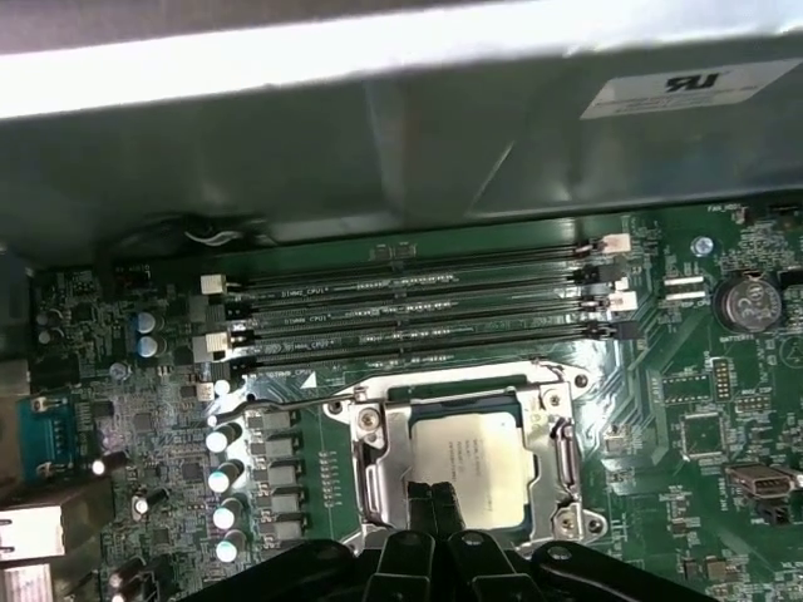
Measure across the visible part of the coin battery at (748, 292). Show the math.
True size ≈ 2.3 cm
Edges: (748, 271), (748, 332)
Size in the image = 332 - 271 = 61 px
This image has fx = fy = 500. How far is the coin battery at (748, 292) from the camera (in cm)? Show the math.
Depth = focal length × true size / size in the image = 500 × 2.3 / 61 = 18.9 cm
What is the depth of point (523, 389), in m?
0.184
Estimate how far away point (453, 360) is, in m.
0.189
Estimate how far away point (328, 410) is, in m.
0.189
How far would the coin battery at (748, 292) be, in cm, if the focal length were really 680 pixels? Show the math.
Depth = focal length × true size / size in the image = 680 × 2.3 / 61 = 25.6 cm
